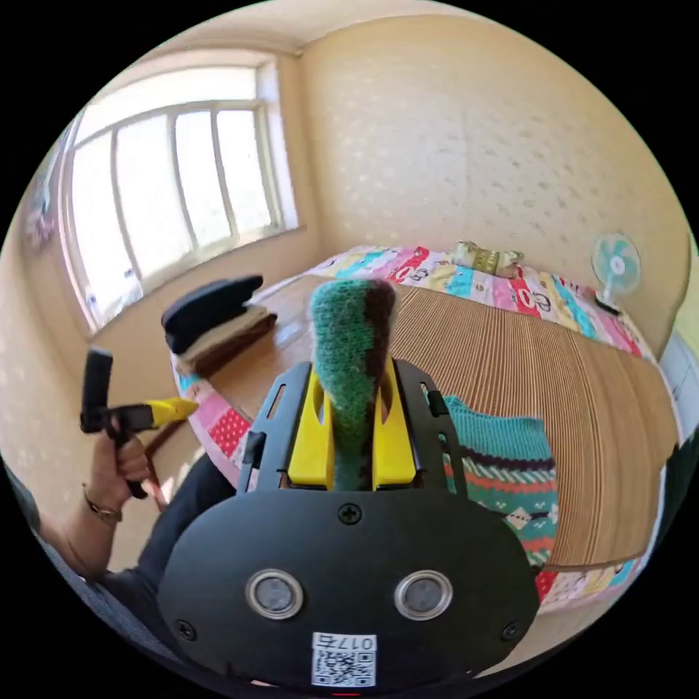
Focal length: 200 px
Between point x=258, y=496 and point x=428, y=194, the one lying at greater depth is point x=428, y=194.
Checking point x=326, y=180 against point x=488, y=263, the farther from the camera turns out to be point x=326, y=180.
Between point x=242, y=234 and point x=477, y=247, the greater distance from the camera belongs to point x=242, y=234.
